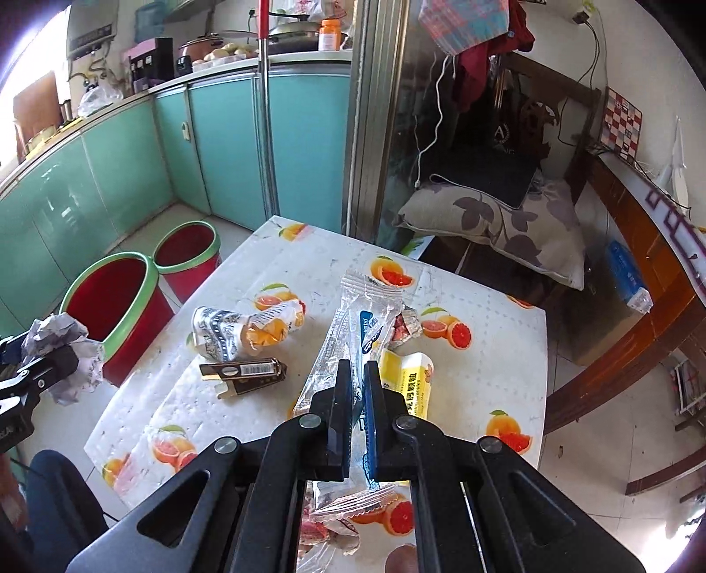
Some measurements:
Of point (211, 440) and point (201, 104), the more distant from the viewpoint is point (201, 104).
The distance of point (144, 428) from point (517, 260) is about 782 mm.
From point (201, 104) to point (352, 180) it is 859 mm.
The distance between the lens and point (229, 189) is 1019 mm.
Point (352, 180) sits 451 mm from the camera.
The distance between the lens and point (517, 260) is 571 mm.
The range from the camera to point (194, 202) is 1229 mm.
